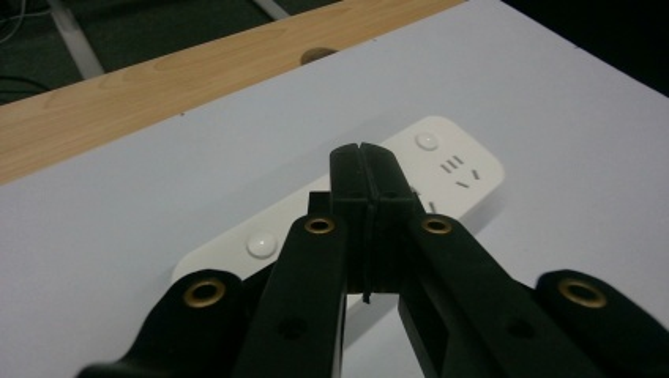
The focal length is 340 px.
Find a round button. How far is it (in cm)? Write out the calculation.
Position in the image: (261, 241)
Opposite edges: (261, 232), (261, 257)
Size in the image = 257 - 232 = 25 px
True size ≈ 1.3 cm
Distance from the camera = focal length · true size / size in the image = 340 · 1.3 / 25 = 17.7 cm
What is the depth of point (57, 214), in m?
0.201
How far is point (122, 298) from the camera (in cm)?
17.9
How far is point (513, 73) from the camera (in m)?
0.338
